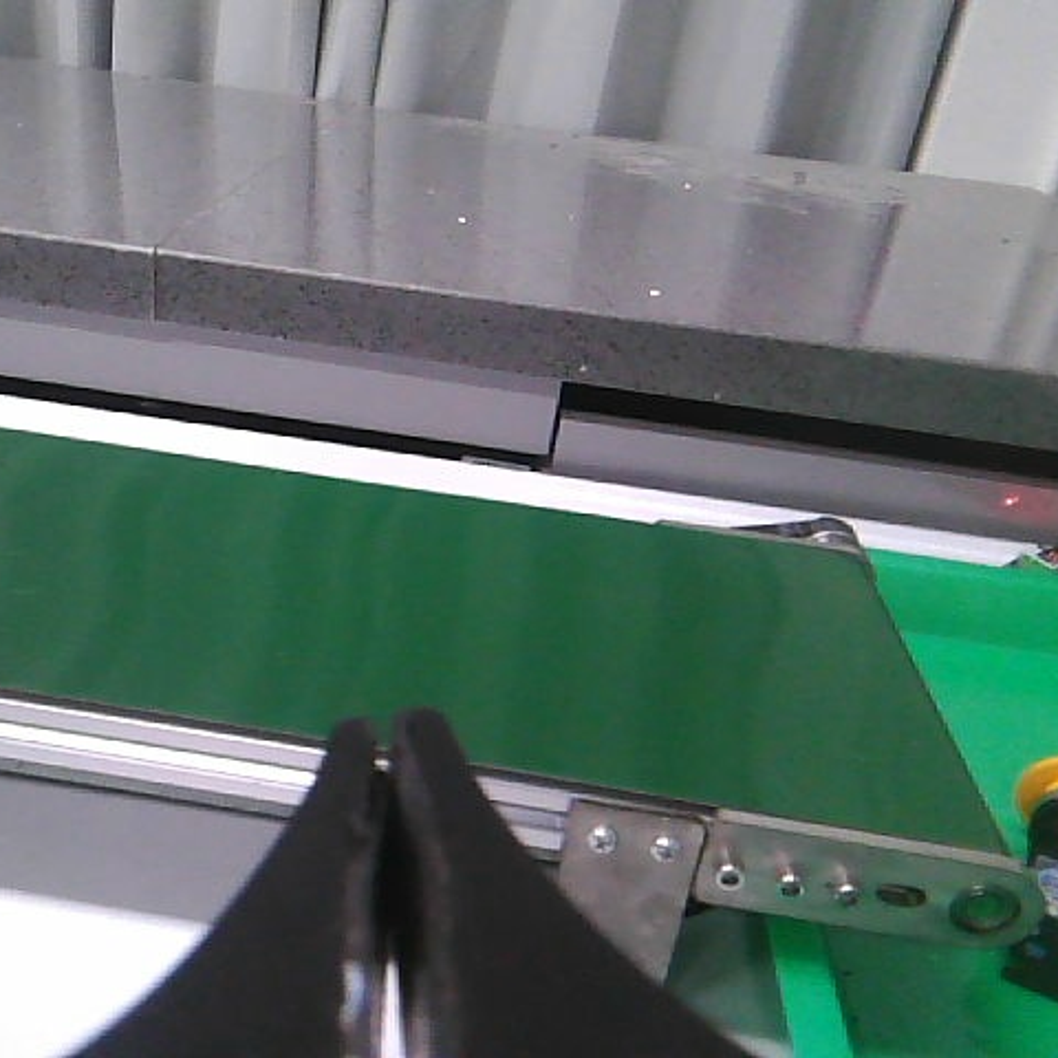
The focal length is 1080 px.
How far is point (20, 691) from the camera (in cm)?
28.8
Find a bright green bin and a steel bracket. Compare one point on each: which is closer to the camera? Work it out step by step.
Bright green bin: pixel (984, 730), depth: about 42.7 cm
Steel bracket: pixel (829, 884), depth: about 27.0 cm
Depths: 27.0 < 42.7
Closer to the camera: steel bracket
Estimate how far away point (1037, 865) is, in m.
0.33
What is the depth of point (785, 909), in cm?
27.4
